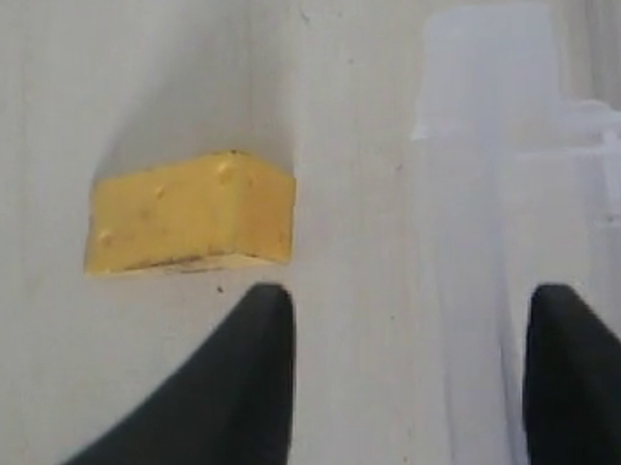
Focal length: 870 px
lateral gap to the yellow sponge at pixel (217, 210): Left: 6.4 centimetres
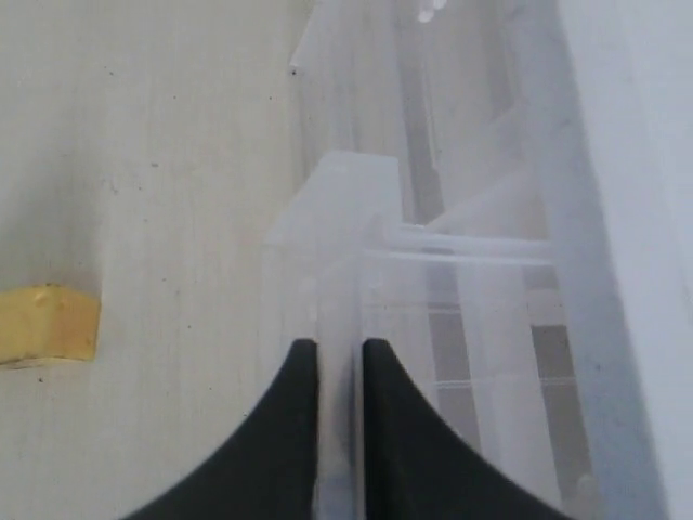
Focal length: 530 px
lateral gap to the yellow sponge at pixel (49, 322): Left: 13.5 centimetres
